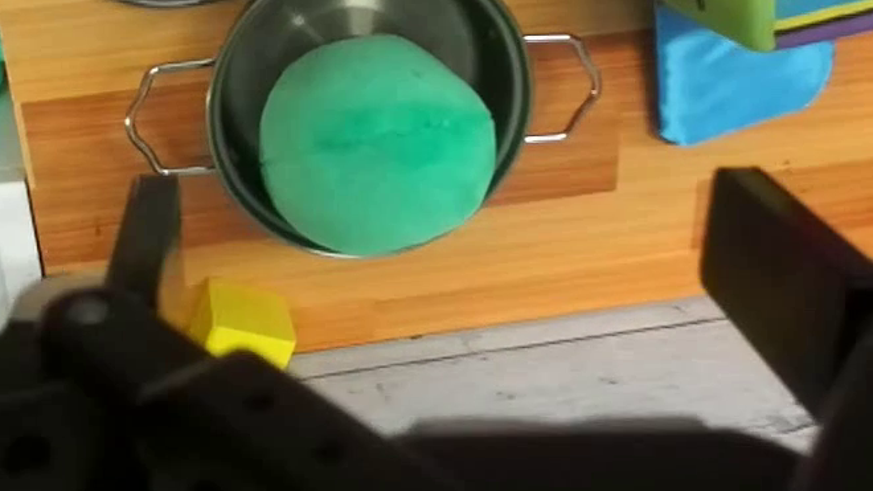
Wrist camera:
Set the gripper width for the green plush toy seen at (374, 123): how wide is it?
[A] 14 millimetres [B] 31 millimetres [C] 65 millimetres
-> [C]
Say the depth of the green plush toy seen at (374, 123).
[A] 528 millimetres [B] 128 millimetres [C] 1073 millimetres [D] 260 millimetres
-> [D]
